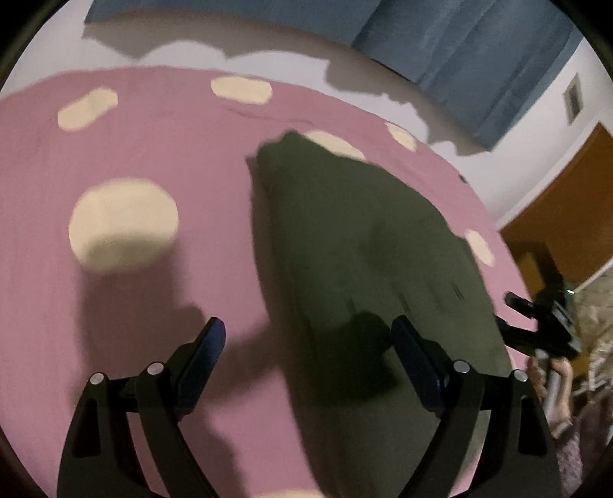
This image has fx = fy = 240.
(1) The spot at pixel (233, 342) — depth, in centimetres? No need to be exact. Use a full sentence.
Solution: The range from the camera to the spot at pixel (233, 342) is 14 cm.
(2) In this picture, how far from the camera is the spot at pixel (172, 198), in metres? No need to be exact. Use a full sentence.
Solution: From the lens, the spot at pixel (172, 198) is about 0.17 m away.
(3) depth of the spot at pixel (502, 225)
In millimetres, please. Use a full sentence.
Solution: The spot at pixel (502, 225) has a depth from the camera of 1638 mm.
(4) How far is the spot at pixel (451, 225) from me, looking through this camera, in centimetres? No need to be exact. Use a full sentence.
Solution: Measured from the camera, the spot at pixel (451, 225) is 39 cm away.
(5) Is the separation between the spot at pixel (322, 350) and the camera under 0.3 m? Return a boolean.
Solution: true
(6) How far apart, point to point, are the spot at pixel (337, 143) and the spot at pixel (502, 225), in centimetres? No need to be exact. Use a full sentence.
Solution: Between the spot at pixel (337, 143) and the spot at pixel (502, 225), the distance is 223 cm.
